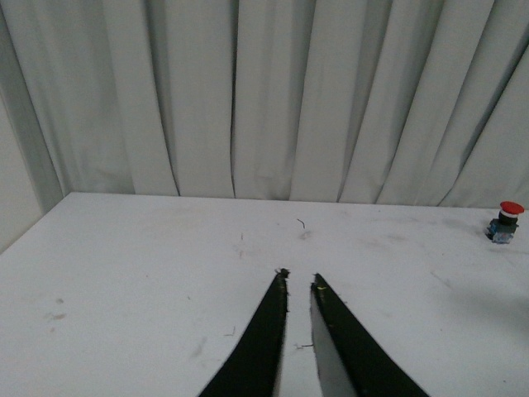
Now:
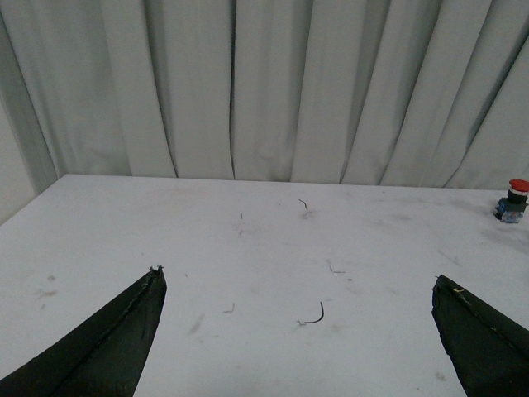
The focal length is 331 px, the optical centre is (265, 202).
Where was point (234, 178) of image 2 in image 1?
[234, 196]
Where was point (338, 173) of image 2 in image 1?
[336, 191]
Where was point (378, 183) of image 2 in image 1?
[375, 202]
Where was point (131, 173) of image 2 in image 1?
[134, 191]
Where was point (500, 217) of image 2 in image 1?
[491, 238]
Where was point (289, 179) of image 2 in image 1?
[288, 198]
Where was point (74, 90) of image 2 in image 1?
[80, 113]
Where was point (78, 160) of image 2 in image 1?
[83, 179]
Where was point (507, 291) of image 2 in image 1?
[496, 314]
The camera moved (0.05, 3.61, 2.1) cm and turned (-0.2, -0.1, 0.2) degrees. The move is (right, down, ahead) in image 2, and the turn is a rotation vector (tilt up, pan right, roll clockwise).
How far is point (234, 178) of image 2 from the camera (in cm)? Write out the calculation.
Match in image 1: (234, 196)
Lens distortion: small
With the camera's turn undone = (234, 196) rotated by (0.2, 0.1, -0.2) degrees = (235, 195)
Shift in y = 195 − 178 = 17 px
Pixels from centre = 195 − 202 = -7 px
Depth = (focal length × move down − pixels from centre × move ahead) ÷ shift = (331 × 3.61 − (-7) × 2.1) ÷ 17 = (1194.91 − (-14.7)) ÷ 17 = 1209.61 ÷ 17 = 71.2 cm
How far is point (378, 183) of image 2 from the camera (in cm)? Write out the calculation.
Match in image 1: (375, 202)
Lens distortion: small
With the camera's turn undone = (375, 202) rotated by (0.2, 0.1, -0.2) degrees = (376, 200)
Shift in y = 200 − 183 = 17 px
Pixels from centre = 200 − 202 = -2 px
Depth = (focal length × move down − pixels from centre × move ahead) ÷ shift = (331 × 3.61 − (-2) × 2.1) ÷ 17 = (1194.91 − (-4.2)) ÷ 17 = 1199.11 ÷ 17 = 70.5 cm
